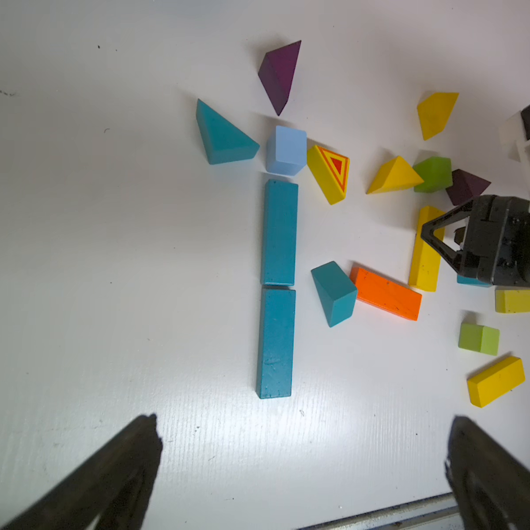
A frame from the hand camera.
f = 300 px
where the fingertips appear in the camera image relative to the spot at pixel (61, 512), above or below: Above
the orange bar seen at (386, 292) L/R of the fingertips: Right
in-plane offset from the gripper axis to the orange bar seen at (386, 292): Right 3.5 in, then down 3.1 in
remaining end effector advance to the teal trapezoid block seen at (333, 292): 6.9 in
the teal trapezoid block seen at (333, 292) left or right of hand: Right
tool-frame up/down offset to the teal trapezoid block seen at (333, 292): Down 2.4 in
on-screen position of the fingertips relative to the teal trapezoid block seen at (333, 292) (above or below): Below
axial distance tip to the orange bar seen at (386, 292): 8.1 in
